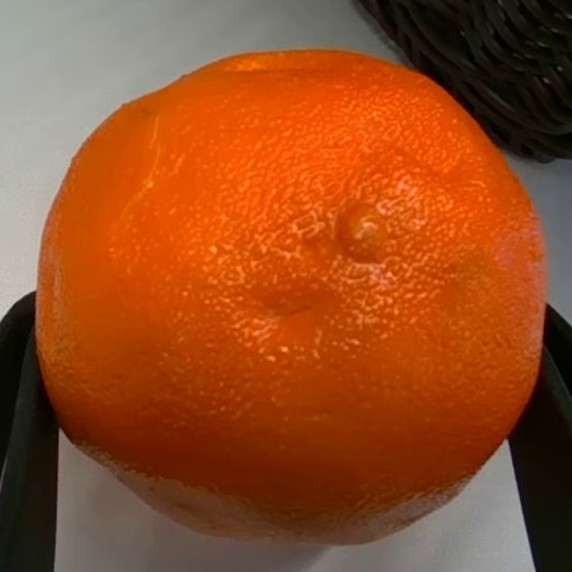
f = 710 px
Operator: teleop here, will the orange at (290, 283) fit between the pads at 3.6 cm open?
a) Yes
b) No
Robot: b
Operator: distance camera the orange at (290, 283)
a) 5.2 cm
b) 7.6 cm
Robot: b
